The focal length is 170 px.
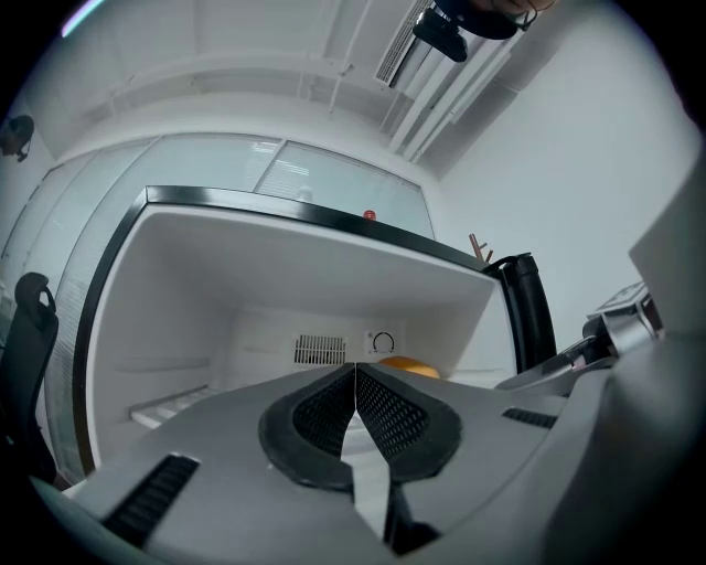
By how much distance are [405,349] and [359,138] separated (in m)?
1.633

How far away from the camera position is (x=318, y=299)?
21.9 cm

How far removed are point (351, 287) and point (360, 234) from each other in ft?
0.248

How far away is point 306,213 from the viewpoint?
0.365ft

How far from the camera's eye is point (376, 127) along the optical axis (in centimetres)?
141.0

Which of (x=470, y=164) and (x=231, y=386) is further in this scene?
(x=470, y=164)

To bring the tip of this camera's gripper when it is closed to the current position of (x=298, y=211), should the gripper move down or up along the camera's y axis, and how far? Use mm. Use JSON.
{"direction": "up", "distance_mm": 103}

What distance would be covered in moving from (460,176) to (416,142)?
47.3 centimetres

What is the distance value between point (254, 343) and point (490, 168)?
1563 mm

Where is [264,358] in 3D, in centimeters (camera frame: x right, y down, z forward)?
(-14.6, 12.4, 23.6)

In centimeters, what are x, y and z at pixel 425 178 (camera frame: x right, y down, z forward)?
(63.0, -92.3, 127.8)

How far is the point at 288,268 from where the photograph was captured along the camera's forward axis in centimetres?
14.7

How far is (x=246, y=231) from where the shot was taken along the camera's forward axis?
0.334 feet

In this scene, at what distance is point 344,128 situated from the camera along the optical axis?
118.8 centimetres

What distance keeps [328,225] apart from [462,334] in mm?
226

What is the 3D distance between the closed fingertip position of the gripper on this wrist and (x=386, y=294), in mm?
101

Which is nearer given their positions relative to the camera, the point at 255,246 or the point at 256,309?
the point at 255,246

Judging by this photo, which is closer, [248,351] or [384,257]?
[384,257]

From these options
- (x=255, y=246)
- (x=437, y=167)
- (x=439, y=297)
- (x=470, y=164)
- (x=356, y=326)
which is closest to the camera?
(x=255, y=246)

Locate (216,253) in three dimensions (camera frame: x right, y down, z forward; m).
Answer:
(-0.119, -0.025, 0.119)

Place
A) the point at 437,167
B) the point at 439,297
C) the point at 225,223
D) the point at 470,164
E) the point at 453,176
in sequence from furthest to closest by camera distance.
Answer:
the point at 437,167 > the point at 453,176 > the point at 470,164 > the point at 439,297 > the point at 225,223

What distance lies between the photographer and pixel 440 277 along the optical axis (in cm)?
15.8

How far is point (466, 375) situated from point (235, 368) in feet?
1.126

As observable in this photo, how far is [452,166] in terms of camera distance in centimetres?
120.1

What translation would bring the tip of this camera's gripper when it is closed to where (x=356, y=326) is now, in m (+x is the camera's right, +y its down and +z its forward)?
(-0.004, 0.030, 0.195)

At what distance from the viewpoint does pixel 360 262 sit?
0.453 ft

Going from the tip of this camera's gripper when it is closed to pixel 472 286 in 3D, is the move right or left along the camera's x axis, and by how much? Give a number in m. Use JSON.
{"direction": "right", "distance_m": 0.132}
